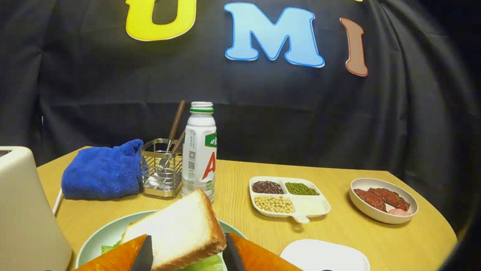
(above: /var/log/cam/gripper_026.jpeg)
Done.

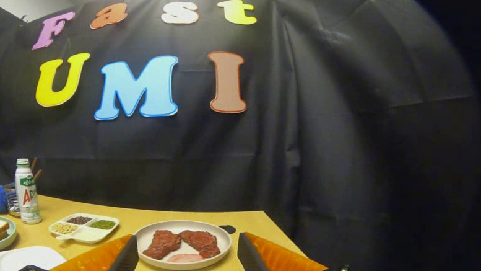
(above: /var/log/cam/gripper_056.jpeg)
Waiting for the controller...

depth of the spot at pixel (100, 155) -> About 653 millimeters.
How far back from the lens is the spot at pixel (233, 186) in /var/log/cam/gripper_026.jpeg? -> About 443 millimeters.
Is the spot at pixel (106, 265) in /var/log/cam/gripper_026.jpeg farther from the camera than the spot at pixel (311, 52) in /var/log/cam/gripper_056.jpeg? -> Nope.
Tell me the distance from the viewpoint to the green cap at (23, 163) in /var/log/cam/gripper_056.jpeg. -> About 279 millimeters.
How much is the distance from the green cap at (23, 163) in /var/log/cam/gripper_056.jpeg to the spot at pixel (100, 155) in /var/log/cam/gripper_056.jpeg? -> About 375 millimeters.
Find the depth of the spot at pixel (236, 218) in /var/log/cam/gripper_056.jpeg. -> About 548 millimeters.
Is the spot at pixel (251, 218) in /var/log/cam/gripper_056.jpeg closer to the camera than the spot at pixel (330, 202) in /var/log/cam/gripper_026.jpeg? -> Nope.
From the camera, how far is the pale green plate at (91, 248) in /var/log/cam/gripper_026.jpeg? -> About 158 millimeters.
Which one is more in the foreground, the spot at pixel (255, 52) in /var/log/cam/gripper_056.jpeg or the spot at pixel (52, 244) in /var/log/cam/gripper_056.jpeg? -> The spot at pixel (52, 244) in /var/log/cam/gripper_056.jpeg.
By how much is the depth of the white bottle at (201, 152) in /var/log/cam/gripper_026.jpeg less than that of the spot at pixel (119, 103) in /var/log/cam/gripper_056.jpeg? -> 380 millimeters.
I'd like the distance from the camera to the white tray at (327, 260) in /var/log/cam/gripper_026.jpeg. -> About 204 millimeters.
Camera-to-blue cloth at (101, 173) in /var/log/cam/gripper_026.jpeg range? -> About 317 millimeters.
